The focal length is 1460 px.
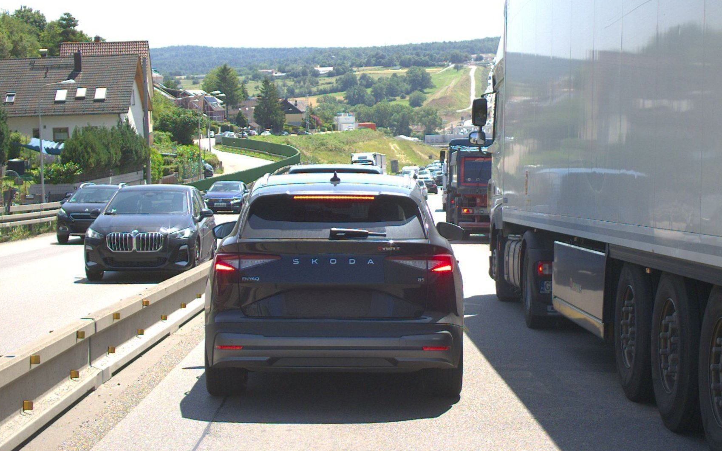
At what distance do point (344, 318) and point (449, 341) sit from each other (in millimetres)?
688

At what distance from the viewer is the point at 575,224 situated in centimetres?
1288

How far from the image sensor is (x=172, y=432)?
912 cm

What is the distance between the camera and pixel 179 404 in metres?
10.2

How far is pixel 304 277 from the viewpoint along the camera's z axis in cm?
935

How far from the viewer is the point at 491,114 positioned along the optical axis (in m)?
20.1

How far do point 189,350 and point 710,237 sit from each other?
678cm

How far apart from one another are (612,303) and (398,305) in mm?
2604

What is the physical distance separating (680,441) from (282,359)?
8.29ft

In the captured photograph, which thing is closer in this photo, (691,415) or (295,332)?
(691,415)

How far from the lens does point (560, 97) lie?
14114mm

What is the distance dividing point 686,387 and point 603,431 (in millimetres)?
679

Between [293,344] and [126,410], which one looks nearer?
[293,344]

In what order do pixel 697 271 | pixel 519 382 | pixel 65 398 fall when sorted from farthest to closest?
1. pixel 519 382
2. pixel 65 398
3. pixel 697 271

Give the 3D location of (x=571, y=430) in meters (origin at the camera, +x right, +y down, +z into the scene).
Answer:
(1.33, 1.29, 9.22)

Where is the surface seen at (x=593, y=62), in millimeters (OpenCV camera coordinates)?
(1911, -1333, 11919)

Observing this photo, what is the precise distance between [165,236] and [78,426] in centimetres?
1468

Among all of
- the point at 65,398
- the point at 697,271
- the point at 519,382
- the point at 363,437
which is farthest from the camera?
the point at 519,382

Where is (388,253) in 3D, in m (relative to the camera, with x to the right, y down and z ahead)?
(0.18, 0.18, 9.44)

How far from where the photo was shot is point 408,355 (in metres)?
9.34

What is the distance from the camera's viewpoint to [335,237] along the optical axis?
30.8 feet

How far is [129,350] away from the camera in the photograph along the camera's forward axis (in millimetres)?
11685
